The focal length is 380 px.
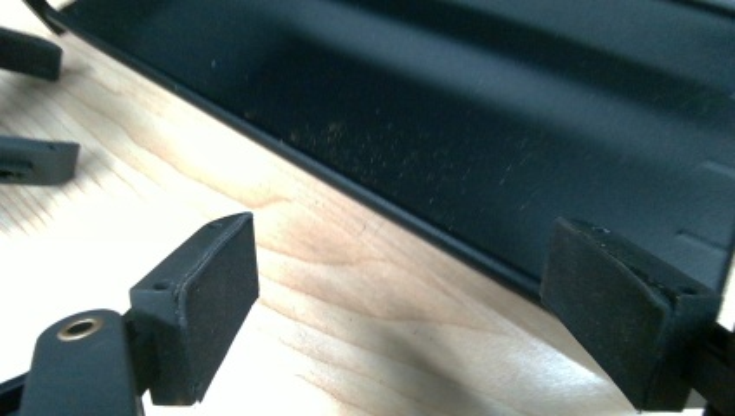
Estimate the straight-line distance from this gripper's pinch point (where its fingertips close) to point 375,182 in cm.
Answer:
7.7

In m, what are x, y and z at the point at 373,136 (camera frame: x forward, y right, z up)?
(0.198, 0.003, 0.038)

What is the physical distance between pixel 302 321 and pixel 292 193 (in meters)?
0.070

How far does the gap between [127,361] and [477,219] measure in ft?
0.484

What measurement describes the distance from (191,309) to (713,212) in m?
0.205

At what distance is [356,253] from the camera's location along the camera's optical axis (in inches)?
7.42

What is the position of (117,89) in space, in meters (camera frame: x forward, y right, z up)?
(0.260, -0.174, 0.082)

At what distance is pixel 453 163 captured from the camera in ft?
0.612

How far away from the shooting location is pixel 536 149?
184 mm

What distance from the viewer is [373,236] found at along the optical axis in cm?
19.1

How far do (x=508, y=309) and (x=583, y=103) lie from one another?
0.113 m

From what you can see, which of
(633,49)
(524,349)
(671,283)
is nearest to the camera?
(671,283)

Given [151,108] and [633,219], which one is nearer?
[633,219]

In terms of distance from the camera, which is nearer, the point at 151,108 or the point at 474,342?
the point at 474,342

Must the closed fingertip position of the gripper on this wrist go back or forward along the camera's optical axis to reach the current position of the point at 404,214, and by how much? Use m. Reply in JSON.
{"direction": "forward", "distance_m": 0.066}

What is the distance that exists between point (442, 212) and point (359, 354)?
7.5 centimetres

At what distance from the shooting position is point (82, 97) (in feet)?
0.855

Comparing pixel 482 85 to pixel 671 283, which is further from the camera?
pixel 482 85

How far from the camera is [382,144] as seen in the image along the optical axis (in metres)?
0.195

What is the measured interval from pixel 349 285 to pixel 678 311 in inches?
5.37

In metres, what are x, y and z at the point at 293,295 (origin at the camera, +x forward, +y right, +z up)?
(0.184, -0.036, -0.043)

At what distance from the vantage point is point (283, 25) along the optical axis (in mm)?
242

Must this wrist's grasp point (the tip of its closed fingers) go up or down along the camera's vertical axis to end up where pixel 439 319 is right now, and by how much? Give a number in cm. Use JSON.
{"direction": "down", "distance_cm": 4.4}

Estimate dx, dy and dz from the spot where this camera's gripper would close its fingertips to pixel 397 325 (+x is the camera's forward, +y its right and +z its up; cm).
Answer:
(6.0, 0.5, -4.7)

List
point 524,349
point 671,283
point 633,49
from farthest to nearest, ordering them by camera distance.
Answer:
point 633,49
point 524,349
point 671,283

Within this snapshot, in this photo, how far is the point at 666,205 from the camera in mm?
166

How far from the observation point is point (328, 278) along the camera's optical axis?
18.5cm
